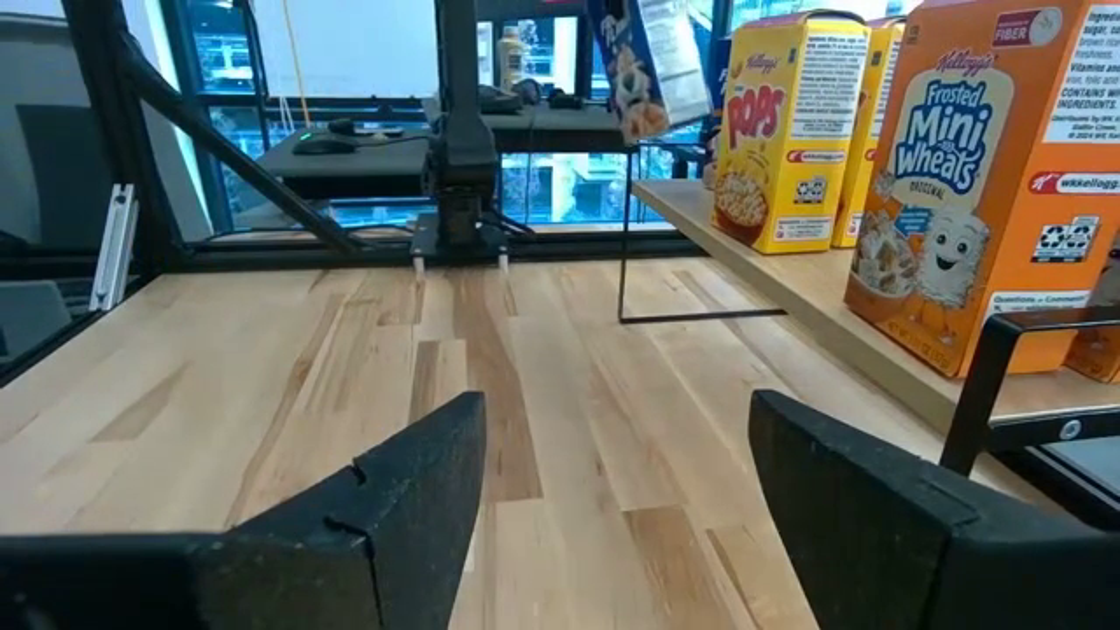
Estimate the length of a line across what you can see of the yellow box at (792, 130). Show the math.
Actual size ≈ 7.7 cm
Edges: (723, 121), (850, 139)
Size in the image = sqrt((850 - 723)^2 + (139 - 121)^2) = 128 px
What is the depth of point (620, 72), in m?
0.440
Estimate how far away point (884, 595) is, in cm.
6.7
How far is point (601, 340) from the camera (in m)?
0.555
